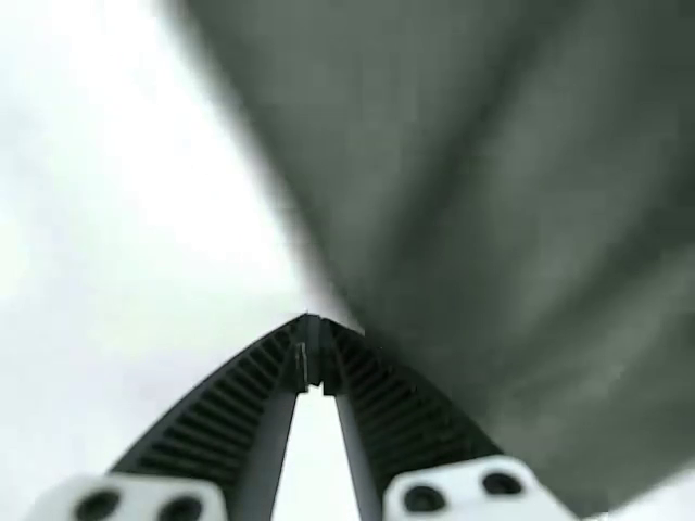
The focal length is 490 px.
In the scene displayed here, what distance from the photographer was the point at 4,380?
0.15m

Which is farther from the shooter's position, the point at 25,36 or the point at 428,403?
the point at 25,36

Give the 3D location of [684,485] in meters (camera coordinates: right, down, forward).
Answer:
(0.097, 0.064, 0.140)

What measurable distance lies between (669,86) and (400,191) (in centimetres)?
7.1

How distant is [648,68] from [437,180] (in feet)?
0.19

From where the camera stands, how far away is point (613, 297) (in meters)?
0.13

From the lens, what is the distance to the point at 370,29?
0.406 ft

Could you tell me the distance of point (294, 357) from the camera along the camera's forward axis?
115 millimetres

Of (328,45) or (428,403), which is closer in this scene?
(428,403)

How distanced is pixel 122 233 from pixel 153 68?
46 millimetres

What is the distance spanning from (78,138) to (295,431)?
104 millimetres

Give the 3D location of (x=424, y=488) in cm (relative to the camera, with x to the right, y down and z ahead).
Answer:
(1.2, 3.4, 7.5)

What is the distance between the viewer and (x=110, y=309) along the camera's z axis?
145mm

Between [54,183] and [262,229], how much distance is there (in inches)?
2.36

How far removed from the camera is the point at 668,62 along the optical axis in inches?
4.73

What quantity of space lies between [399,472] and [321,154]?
0.273ft

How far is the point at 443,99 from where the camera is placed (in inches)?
4.96

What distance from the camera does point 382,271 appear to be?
0.14m

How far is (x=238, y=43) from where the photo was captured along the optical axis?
128 millimetres

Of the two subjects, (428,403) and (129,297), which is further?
(129,297)

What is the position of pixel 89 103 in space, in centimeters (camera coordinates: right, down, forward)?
(-7.0, -4.3, 13.3)
